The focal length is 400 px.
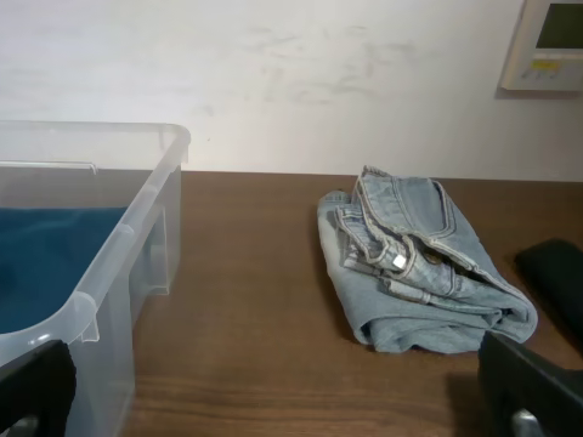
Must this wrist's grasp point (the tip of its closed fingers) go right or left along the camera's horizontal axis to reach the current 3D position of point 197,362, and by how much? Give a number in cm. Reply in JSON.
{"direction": "left", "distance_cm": 6.4}

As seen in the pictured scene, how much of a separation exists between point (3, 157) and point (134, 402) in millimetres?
274

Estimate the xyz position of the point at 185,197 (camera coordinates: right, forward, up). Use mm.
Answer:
(-148, 537, 30)

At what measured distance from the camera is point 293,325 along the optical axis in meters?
0.34

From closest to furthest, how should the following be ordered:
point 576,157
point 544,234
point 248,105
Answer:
point 544,234 → point 248,105 → point 576,157

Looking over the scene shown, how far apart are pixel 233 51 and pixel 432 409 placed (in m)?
0.48

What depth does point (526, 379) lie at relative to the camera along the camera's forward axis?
0.248 ft

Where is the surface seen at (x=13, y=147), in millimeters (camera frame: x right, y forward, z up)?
(-268, 357, 69)

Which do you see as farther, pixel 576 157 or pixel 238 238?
pixel 576 157

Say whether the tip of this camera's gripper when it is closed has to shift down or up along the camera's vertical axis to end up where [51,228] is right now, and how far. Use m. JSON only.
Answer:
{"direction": "up", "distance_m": 0.026}

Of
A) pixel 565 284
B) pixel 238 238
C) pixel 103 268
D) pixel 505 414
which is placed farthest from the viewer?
pixel 238 238

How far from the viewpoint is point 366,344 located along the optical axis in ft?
1.07

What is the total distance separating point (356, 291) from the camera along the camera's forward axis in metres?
0.33

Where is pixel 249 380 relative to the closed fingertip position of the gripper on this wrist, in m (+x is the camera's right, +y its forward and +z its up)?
(-0.023, 0.192, -0.084)

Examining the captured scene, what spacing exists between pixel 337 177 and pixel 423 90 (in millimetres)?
176

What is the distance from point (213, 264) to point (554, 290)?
1.070 feet

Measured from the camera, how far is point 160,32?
0.52 m

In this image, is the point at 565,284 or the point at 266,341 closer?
the point at 266,341

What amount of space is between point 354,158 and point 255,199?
0.18 metres

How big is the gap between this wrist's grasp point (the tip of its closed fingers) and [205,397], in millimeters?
206

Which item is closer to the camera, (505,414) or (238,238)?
(505,414)

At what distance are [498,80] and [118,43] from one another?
0.54 m

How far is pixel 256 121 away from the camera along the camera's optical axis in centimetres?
59.1

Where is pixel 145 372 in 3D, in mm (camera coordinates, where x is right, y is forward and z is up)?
(-109, 284, -114)

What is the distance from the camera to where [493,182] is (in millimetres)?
648

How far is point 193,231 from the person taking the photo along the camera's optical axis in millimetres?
459

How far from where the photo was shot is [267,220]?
494mm
